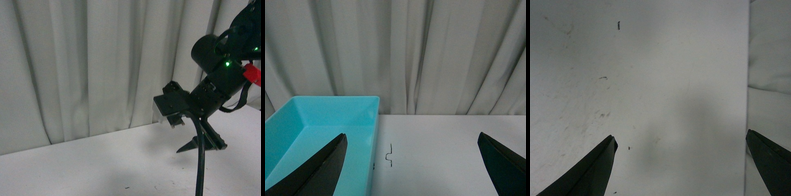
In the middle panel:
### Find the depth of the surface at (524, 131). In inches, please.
19.0 inches or so.

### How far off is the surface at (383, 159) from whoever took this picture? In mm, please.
Roughly 395 millimeters.

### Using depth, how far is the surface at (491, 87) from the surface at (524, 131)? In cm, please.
Close to 16.6 centimeters.

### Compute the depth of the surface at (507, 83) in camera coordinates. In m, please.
Maybe 0.474 meters.

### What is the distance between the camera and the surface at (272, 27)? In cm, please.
Estimated at 39.5 centimeters.

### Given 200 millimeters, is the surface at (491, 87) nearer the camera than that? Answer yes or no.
No.

